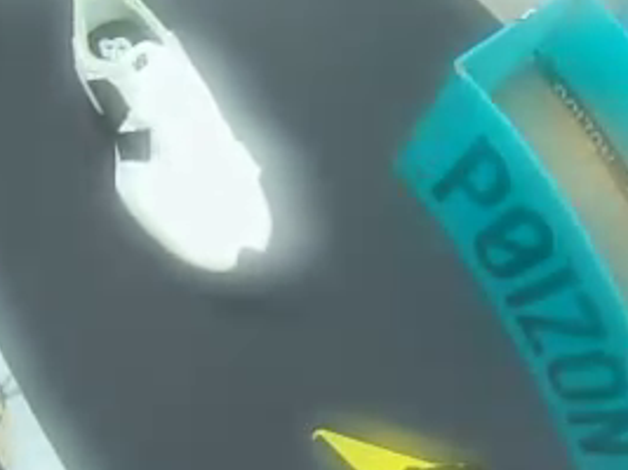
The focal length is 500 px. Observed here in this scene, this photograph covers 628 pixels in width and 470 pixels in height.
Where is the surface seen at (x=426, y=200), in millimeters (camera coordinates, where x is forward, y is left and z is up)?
(479, -113, 33)

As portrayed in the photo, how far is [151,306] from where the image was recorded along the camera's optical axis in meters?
0.400

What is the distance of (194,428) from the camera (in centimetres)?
37.6

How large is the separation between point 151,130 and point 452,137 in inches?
9.60

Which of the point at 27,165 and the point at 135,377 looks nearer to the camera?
the point at 135,377

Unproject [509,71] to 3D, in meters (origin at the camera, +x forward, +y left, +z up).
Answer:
(0.531, -0.242, 0.184)

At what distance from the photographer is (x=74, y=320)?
1.249ft

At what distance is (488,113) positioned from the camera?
13.92 inches

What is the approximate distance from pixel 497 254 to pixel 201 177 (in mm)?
266

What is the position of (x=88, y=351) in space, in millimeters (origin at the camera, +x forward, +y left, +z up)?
(376, 185, -99)

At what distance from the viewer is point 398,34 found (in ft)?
1.837

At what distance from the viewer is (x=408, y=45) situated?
0.556 m

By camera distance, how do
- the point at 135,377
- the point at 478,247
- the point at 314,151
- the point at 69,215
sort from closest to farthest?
the point at 135,377
the point at 69,215
the point at 478,247
the point at 314,151

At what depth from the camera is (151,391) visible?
0.378 metres

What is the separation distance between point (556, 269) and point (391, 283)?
0.155 meters

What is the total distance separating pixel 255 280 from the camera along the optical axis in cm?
42.6

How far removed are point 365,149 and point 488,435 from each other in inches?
11.78

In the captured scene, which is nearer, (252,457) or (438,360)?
(252,457)

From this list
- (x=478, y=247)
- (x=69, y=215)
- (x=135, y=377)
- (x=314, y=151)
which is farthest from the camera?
(x=314, y=151)

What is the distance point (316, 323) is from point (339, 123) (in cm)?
20.1

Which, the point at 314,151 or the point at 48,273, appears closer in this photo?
the point at 48,273

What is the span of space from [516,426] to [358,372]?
182 mm

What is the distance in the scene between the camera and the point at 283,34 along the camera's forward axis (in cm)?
52.5
